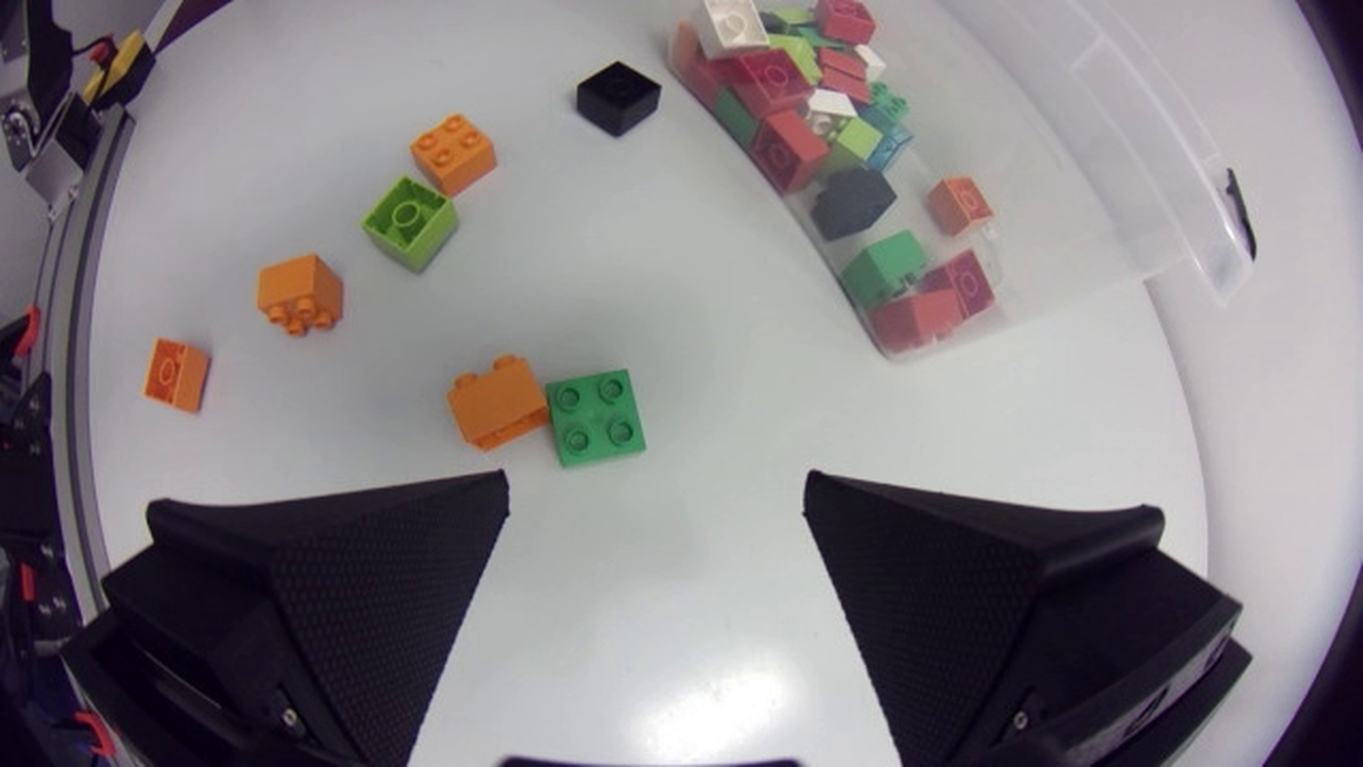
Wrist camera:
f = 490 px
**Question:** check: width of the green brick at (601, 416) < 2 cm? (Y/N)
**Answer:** N.

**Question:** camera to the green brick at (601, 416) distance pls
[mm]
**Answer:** 175 mm or so.

